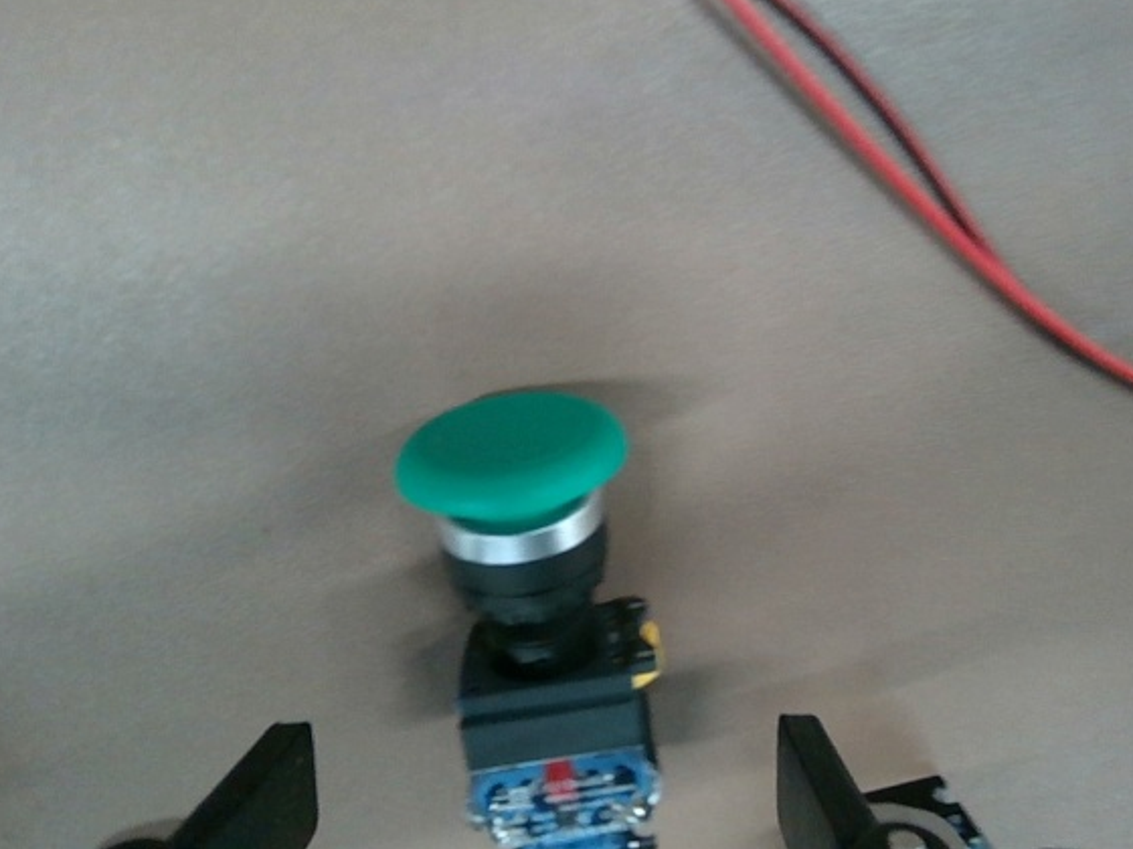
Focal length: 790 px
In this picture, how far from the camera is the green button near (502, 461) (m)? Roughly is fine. 0.13 m.
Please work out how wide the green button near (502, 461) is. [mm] Maybe 38 mm.
